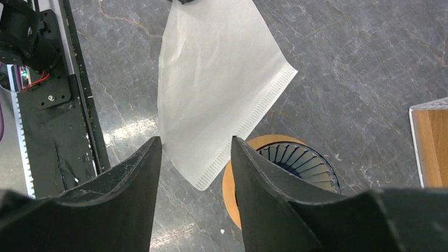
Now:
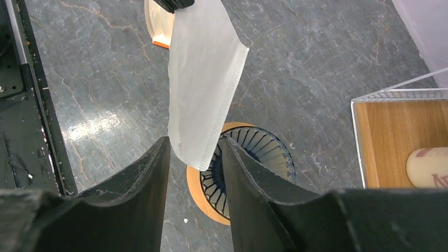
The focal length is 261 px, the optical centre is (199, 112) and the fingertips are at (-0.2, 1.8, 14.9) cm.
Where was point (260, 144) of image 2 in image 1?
[301, 160]
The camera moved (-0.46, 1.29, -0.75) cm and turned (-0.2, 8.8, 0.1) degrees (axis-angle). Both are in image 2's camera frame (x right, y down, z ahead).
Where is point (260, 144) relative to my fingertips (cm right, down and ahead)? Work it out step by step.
Same point in image 1: (301, 160)
Lens distortion: small
Corrected for the turn = (301, 160) rotated by (0.2, -8.8, -0.1) degrees = (257, 157)
Parallax in y = 157 - 144 = 13 px
Pixels from centre = 157 - 112 = 45 px
Depth = (focal length * move down - pixels from centre * move ahead) / parallax = (261 * 1.29 - 45 * (-0.75)) / 13 = (336.69 - (-33.75)) / 13 = 370.44 / 13 = 28.5 cm
Right of the camera = (x - centre x) * depth / focal length = (260 - 199) * 28.5 / 261 = 6.7 cm
Down from the camera = (y - centre y) * depth / focal length = (144 - 112) * 28.5 / 261 = 3.5 cm
From the fingertips = (right, down, depth) - fingertips = (6.7, 3.5, 28.5) - (-0.2, 1.8, 14.9) = (6.9, 1.7, 13.6) cm
Would the fingertips close on that exact spot? no
